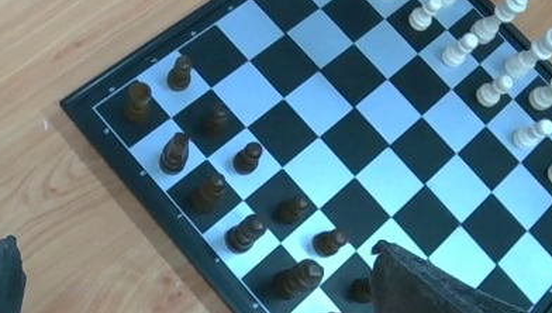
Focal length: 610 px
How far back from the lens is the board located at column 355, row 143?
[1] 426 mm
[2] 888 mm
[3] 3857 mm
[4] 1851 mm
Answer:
1
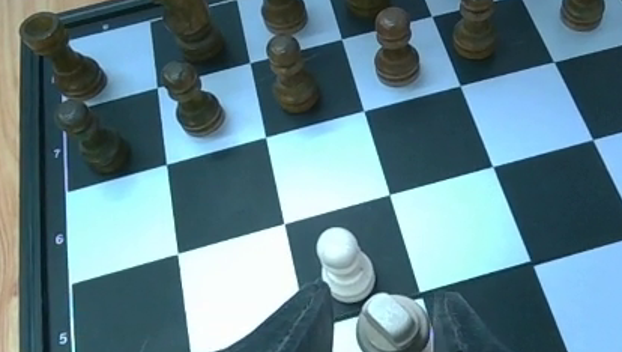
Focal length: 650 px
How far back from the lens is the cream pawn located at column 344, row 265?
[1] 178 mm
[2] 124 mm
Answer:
1
